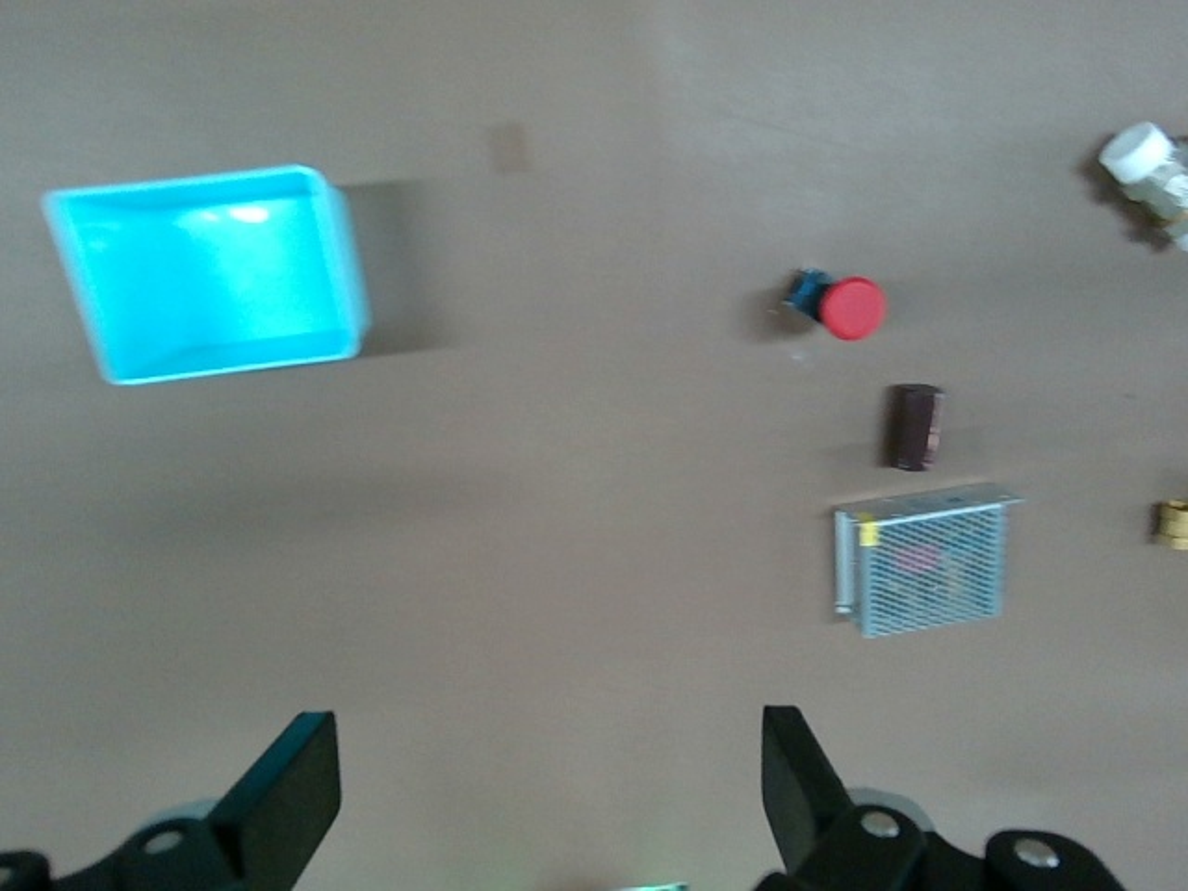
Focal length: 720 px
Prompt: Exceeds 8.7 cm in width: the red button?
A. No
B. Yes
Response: A. No

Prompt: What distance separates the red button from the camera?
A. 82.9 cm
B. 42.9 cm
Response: B. 42.9 cm

